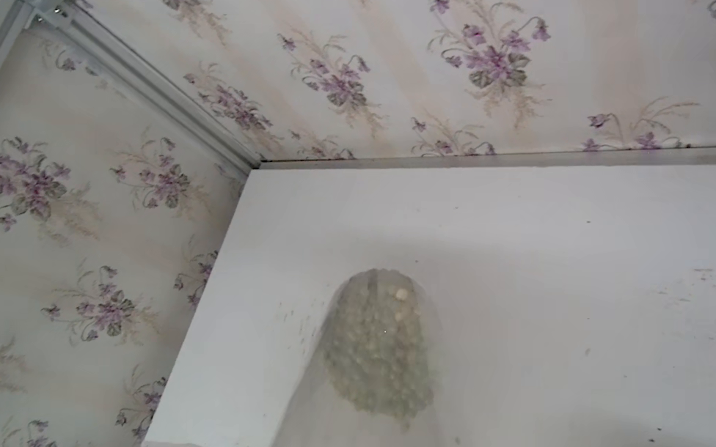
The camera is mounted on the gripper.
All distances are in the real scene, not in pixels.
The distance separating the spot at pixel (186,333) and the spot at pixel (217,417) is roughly 23.4cm.
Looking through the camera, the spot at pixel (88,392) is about 75.2cm away.
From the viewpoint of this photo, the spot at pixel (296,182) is 81.6cm away.
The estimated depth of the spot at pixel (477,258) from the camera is 56.2cm.
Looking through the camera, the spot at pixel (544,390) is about 45.3cm away.
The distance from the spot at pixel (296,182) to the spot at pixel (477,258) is 36.0cm.
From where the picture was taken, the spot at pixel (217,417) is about 68.5cm away.
